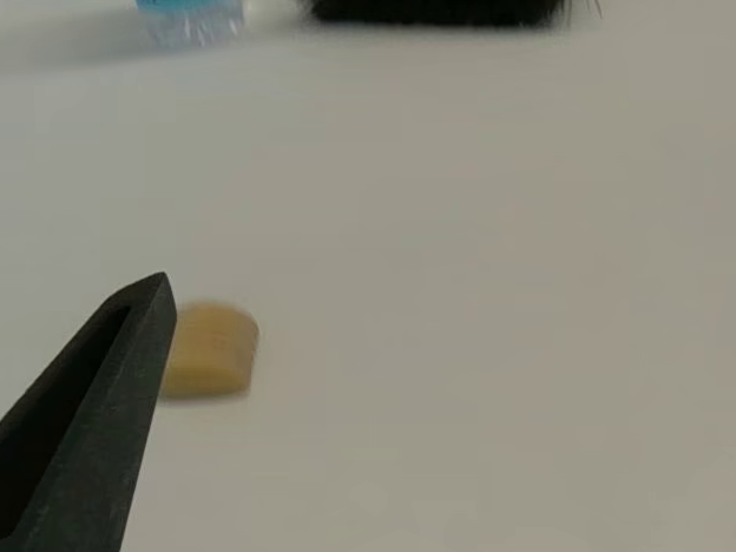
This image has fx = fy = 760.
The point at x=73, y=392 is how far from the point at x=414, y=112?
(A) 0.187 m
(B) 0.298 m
B
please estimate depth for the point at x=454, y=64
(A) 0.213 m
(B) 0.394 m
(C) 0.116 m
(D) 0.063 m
B
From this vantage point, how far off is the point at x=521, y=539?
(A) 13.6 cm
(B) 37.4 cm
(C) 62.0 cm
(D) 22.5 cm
D
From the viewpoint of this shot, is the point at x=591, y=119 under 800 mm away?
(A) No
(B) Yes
B
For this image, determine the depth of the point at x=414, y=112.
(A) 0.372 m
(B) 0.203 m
A
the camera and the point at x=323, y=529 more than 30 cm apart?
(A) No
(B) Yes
A
